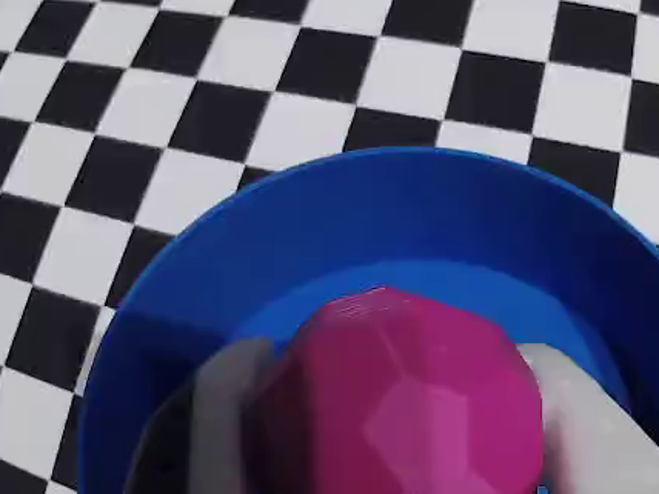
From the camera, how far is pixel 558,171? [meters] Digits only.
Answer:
0.176
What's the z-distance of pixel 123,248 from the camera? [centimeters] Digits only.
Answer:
18.3
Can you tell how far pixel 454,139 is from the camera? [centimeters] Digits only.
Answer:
18.3
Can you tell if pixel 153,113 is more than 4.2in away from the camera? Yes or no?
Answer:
Yes.
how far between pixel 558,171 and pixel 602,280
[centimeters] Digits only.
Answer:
4.0
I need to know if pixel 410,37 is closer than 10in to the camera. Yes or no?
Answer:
Yes.
